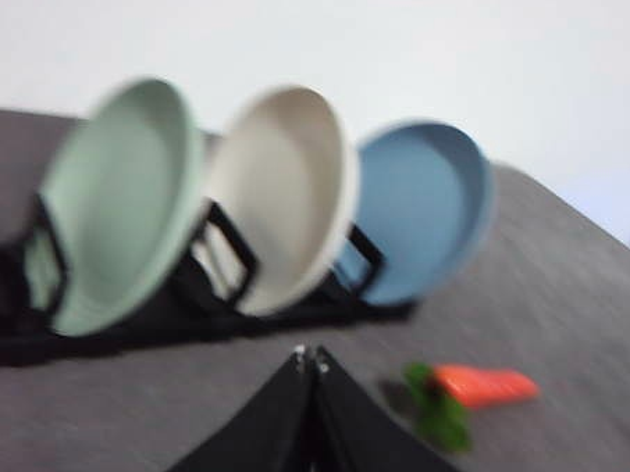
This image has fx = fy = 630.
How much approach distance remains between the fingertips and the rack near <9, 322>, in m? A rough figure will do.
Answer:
~0.29 meters
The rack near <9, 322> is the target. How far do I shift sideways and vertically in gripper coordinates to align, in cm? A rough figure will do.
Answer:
Left: 21 centimeters, then down: 14 centimeters
